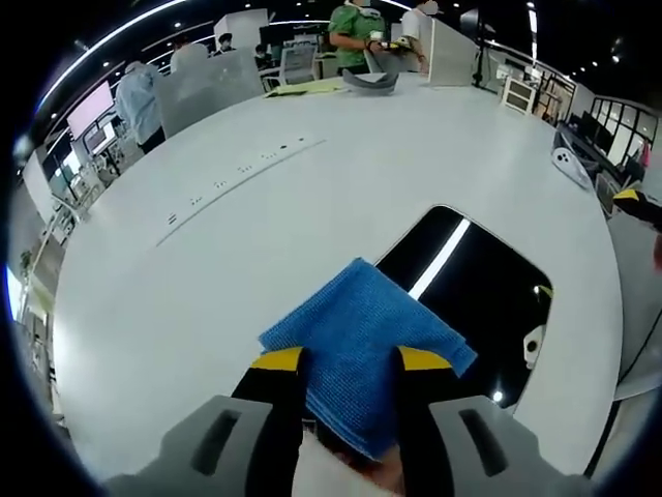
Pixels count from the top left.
Distance from the blue cleaning cloth at (362,347) to the white table at (259,238)? Use a full sentence.
As the crow flies, the white table at (259,238) to the blue cleaning cloth at (362,347) is 14 cm.

Need depth of the white table at (259,238) from the camera. Use a full sentence.
From where the picture was taken, the white table at (259,238) is about 20 cm away.

Tell me the distance between the spot at pixel (512,205) and the spot at pixel (199,354). Use a full sentence.
distance from the spot at pixel (512,205) to the spot at pixel (199,354) is roughly 37 cm

Verify: the spot at pixel (468,221) has smaller depth from the camera than the blue cleaning cloth at (362,347).
No

Is the gap between the camera and the spot at pixel (215,305) smaller than 26 cm?
Yes

What's the camera's distance to the spot at pixel (199,354)? Use a full sentence.
From where the picture was taken, the spot at pixel (199,354) is about 13 cm away.

Estimate depth: the spot at pixel (380,155). Use a full sentence.
The picture puts the spot at pixel (380,155) at a depth of 28 cm.

Check whether the distance from the camera to the spot at pixel (512,205) is below 52 cm.
Yes

